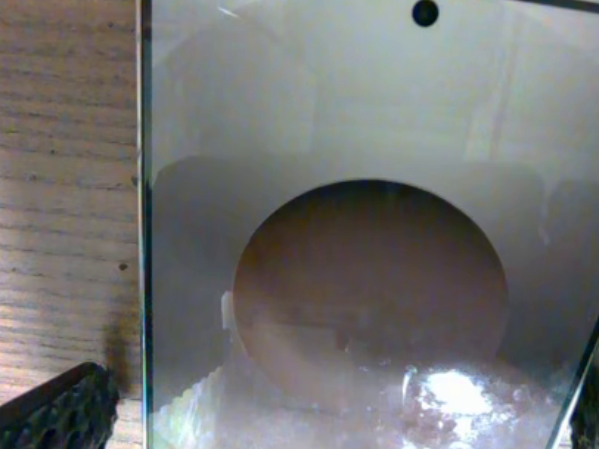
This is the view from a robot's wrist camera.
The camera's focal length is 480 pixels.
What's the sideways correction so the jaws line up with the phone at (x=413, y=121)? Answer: 0.4 inches right
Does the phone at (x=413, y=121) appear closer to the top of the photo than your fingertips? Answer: yes
